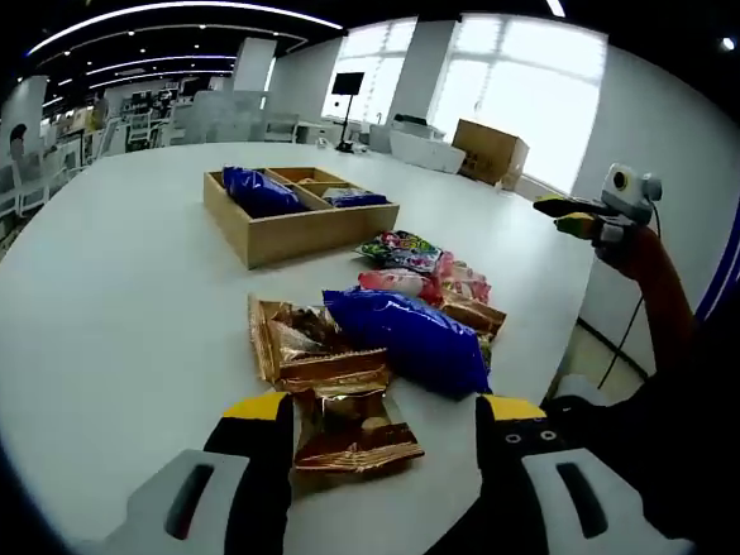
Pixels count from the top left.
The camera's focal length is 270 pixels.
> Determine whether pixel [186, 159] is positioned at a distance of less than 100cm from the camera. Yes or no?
yes
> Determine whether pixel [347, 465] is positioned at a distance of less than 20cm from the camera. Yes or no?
yes
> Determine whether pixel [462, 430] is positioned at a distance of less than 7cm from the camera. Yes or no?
no
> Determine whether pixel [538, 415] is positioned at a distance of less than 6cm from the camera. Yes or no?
no
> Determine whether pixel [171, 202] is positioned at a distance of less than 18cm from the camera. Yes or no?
no
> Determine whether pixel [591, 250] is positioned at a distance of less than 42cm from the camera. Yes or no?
no
